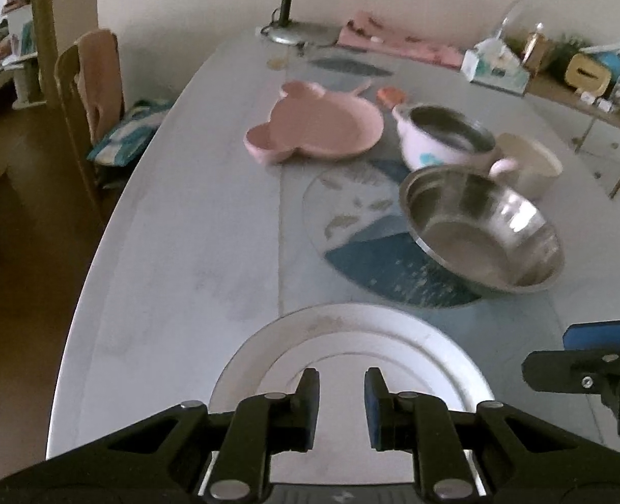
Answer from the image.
Find the distance between the spot at (41, 159) and the camera.
A. 68.2 inches B. 13.0 inches C. 39.2 inches D. 22.5 inches
A
Is the spot at (62, 79) at a shallower depth than the spot at (329, 358)?
A. Yes B. No
B
So how far is the spot at (131, 457) from the spot at (412, 277)?
A. 8.1 inches B. 13.3 inches
B
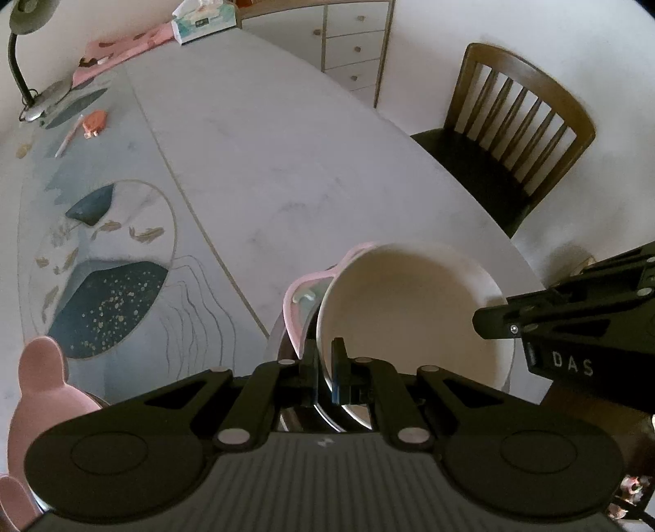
Find the distance between the spot at (219, 179) and the camera.
A. 29.2 inches B. 13.8 inches C. 61.7 inches D. 6.5 inches
B
Is the spot at (397, 190) at a shallower depth than the spot at (382, 296)?
A. No B. Yes
A
So how far is the spot at (114, 149) from the spot at (224, 273)?
A. 12.9 inches B. 8.6 inches C. 19.4 inches
A
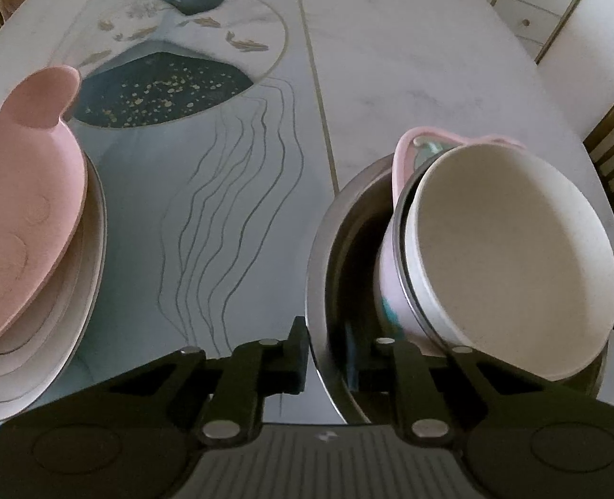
Find the distance between the spot at (429, 222) and the camera.
A. 3.1 inches B. 5.7 inches
B
Is the spot at (57, 215) at a shallower depth than the spot at (278, 51)?
A. Yes B. No
A
So how far is the spot at (529, 84) from the spot at (413, 104)?
A. 15.1 inches B. 7.4 inches
B
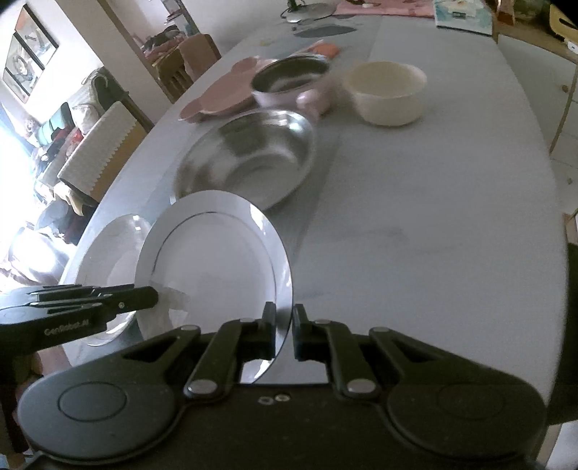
Find the distance between the spot at (300, 201) and the camera.
A. 12.5 inches B. 28.7 inches C. 19.0 inches
A
Is the spot at (145, 90) at a shallower depth than the spot at (278, 110)?
A. Yes B. No
B
So how far is the spot at (78, 130) from the spot at (278, 110)?
A. 95.4 inches B. 65.1 inches
A
